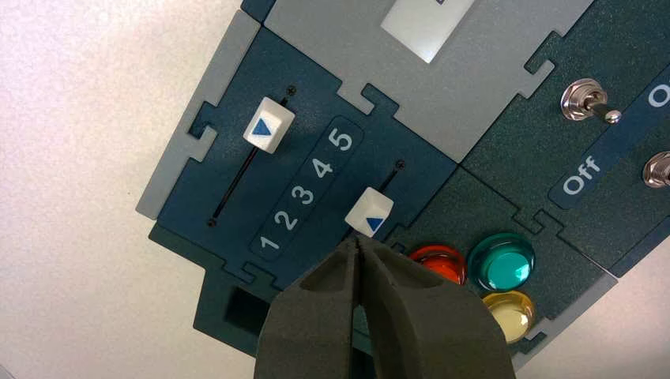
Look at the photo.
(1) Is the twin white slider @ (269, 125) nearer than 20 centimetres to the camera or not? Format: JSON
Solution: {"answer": true}
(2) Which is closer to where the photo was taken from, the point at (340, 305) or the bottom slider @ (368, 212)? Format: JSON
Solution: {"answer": "point at (340, 305)"}
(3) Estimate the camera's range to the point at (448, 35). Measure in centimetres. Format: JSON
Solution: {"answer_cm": 13.2}
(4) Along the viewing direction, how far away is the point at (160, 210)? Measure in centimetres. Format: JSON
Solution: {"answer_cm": 15.6}
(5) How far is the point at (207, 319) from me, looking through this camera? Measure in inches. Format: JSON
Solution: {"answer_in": 7.0}
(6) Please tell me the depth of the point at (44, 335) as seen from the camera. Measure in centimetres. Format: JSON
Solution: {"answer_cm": 29.3}
